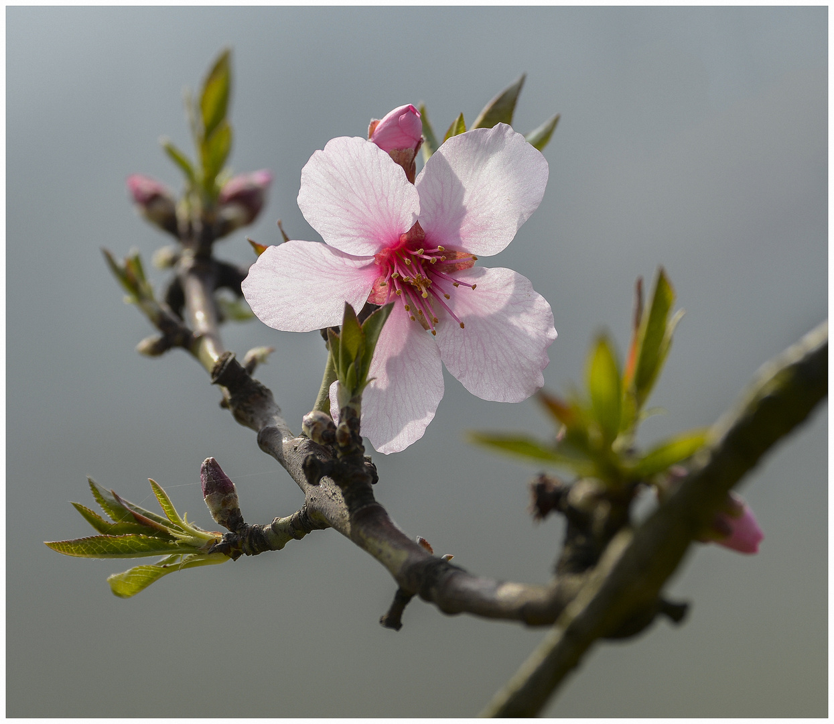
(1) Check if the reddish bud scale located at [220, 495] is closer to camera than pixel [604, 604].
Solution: no
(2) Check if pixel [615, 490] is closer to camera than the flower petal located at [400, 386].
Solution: yes
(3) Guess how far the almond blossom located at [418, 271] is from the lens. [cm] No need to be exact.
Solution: Depth: 12 centimetres.
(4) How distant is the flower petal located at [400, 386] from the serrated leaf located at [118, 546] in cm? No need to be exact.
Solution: approx 4 centimetres
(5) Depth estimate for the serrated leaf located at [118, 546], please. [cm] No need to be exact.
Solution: The depth is 11 centimetres.
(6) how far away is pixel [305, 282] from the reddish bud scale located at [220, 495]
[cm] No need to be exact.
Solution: Somewhere around 3 centimetres.
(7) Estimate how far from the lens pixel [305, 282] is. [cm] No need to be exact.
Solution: About 11 centimetres from the camera.
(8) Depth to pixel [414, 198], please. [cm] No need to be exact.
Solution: 11 centimetres from the camera.
